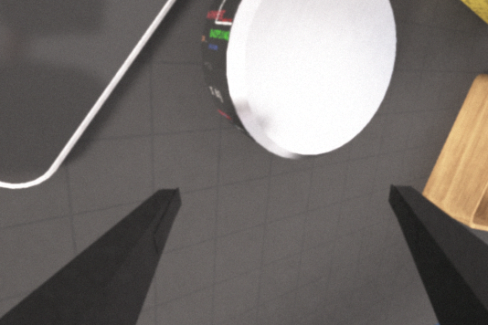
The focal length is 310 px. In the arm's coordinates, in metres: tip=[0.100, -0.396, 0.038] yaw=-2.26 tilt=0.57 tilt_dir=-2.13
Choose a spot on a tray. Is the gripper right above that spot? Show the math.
Tray: pixel (485, 147)
Spot straight below the gripper: (226, 144)
Error right in the picture ≈ 0.198 m
Error up in the picture ≈ -0.041 m
Picture right, in the arm's axes = (cos(yaw), sin(yaw)) = (cos(-2.26), sin(-2.26)) = (-0.636, -0.772)
Picture up, in the arm's axes = (-sin(yaw), cos(yaw)) = (0.772, -0.636)
Move = error right × picture right + error up × picture up = 0.198 × (-0.636, -0.772) + (-0.041) × (0.772, -0.636) = (-0.158, -0.127) m
Target = tip + move = (0.100, -0.396) + (-0.158, -0.127) = (-0.058, -0.523) m
Distance to move = √((-0.158)² + (-0.127)²) = 0.203 m
Lined up (within 0.02 m)? 0.203 ≥ 0.02, so no
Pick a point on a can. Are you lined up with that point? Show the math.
Can: pixel (300, 48)
Spot straight below the gripper: (226, 144)
Error right in the picture ≈ 0.017 m
Error up in the picture ≈ 0.047 m
Picture right, in the arm's axes = (cos(yaw), sin(yaw)) = (cos(-2.26), sin(-2.26)) = (-0.636, -0.772)
Picture up, in the arm's axes = (-sin(yaw), cos(yaw)) = (0.772, -0.636)
Move = error right × picture right + error up × picture up = 0.017 × (-0.636, -0.772) + 0.047 × (0.772, -0.636) = (0.025, -0.043) m
Target = tip + move = (0.100, -0.396) + (0.025, -0.043) = (0.125, -0.439) m
Distance to move = √(0.025² + (-0.043)²) = 0.050 m
Lined up (within 0.02 m)? 0.050 ≥ 0.02, so no
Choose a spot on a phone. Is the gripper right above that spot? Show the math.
Phone: pixel (79, 14)
Spot straight below the gripper: (226, 144)
Error right in the picture ≈ -0.048 m
Error up in the picture ≈ 0.059 m
Picture right, in the arm's axes = (cos(yaw), sin(yaw)) = (cos(-2.26), sin(-2.26)) = (-0.636, -0.772)
Picture up, in the arm's axes = (-sin(yaw), cos(yaw)) = (0.772, -0.636)
Move = error right × picture right + error up × picture up = -0.048 × (-0.636, -0.772) + 0.059 × (0.772, -0.636) = (0.076, 0.000) m
Target = tip + move = (0.100, -0.396) + (0.076, 0.000) = (0.176, -0.396) m
Distance to move = √(0.076² + 0.000²) = 0.076 m
Lined up (within 0.02 m)? 0.076 ≥ 0.02, so no
